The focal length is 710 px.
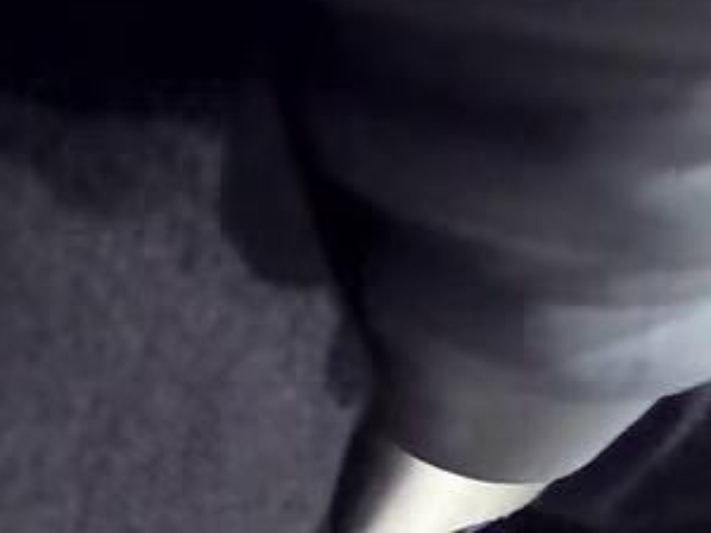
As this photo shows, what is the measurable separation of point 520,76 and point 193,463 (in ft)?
0.156

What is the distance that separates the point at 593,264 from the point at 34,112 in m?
0.050

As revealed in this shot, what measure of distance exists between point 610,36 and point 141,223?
41 millimetres

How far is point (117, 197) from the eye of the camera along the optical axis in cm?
6.5

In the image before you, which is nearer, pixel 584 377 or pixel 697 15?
pixel 697 15

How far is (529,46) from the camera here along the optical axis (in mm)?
58

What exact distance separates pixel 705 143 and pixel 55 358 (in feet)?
0.188

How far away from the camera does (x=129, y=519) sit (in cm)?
7.0

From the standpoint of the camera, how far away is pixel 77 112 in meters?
0.061

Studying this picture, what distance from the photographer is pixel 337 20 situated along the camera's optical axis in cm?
6.4

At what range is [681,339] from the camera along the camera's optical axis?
0.077m

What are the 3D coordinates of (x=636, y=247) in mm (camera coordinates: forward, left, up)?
(66, -23, 1)

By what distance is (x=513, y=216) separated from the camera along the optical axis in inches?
2.58

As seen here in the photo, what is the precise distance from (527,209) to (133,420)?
0.137ft

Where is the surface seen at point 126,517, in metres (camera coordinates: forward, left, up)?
(0.069, 0.024, -0.026)

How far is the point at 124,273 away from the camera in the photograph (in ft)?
0.218

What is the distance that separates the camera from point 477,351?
7.5 centimetres

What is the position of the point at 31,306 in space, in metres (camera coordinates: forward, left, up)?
(0.061, 0.029, -0.003)

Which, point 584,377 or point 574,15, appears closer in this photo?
point 574,15
